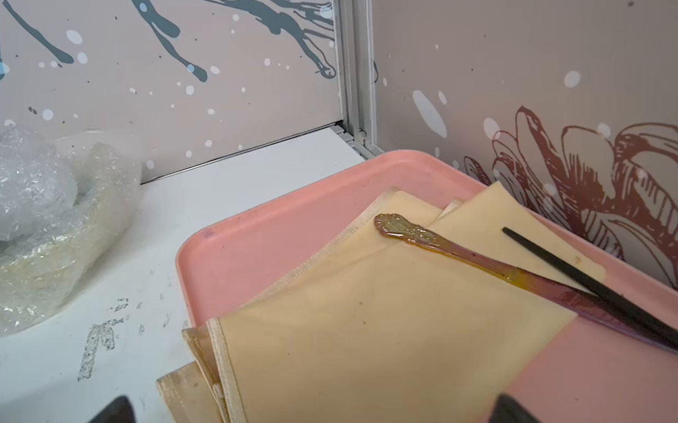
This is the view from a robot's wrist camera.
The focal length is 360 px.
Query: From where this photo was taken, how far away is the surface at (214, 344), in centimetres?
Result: 21.7 centimetres.
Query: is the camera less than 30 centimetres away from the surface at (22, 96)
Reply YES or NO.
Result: NO.
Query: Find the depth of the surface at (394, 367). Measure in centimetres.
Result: 21.0 centimetres.
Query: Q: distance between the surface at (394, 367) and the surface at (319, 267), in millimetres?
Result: 98 millimetres.
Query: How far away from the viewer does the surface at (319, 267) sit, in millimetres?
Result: 285 millimetres.
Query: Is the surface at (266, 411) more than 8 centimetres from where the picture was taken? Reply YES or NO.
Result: YES.
